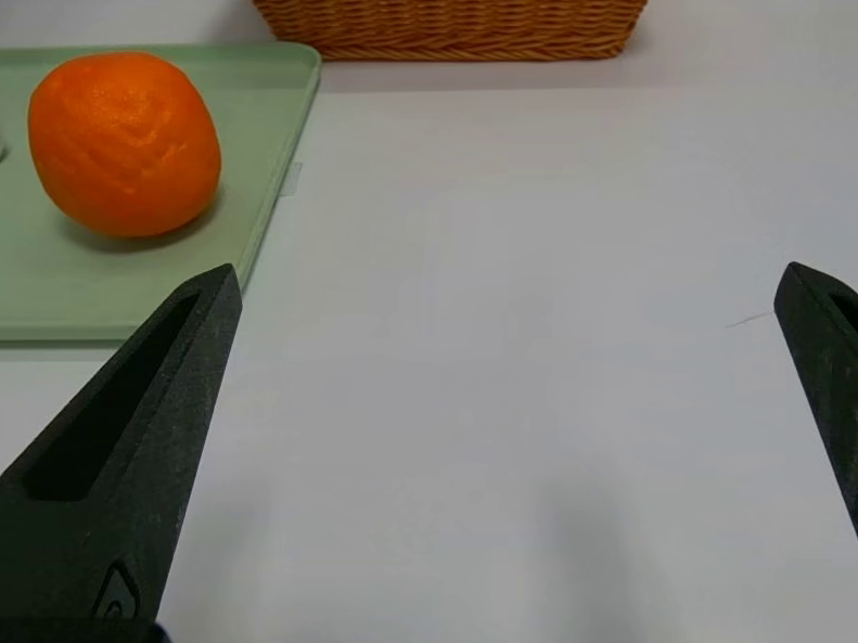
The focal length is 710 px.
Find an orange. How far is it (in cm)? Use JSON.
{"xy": [123, 134], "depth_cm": 26.4}
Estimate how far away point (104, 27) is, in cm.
51.1
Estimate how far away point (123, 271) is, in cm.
29.2
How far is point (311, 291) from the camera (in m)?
0.282
